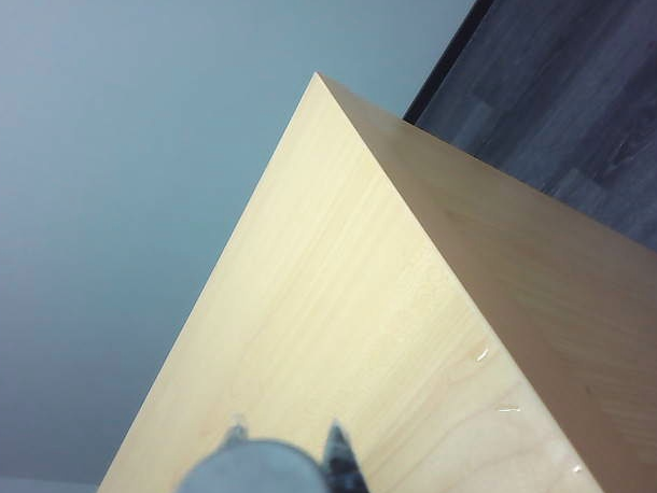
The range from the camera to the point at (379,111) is 46 centimetres.
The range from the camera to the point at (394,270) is 25 centimetres.
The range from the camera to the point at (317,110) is 42 centimetres.
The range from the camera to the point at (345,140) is 35 centimetres.
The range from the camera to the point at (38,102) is 135 centimetres.
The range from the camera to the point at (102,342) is 189 centimetres.
